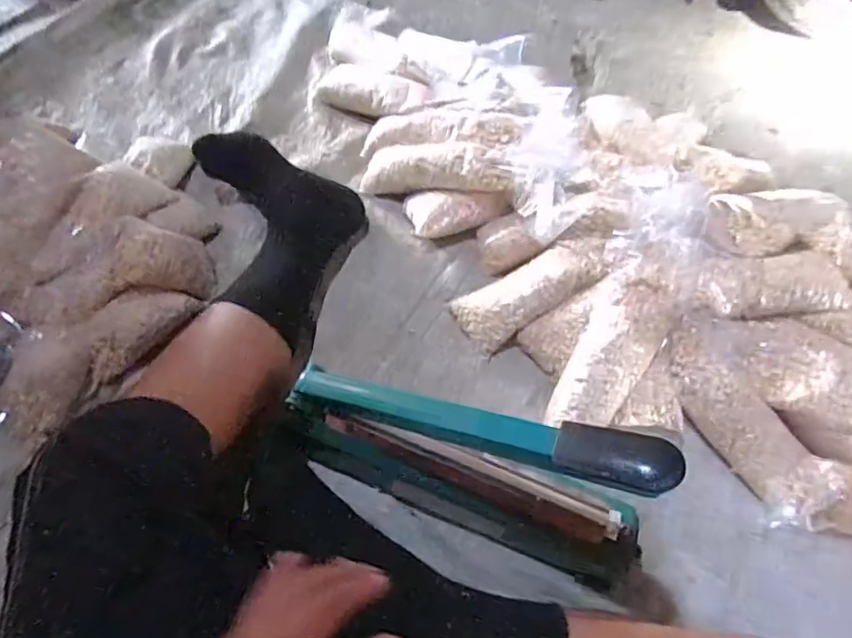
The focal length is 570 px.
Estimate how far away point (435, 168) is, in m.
0.765
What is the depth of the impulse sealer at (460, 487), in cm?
60.9
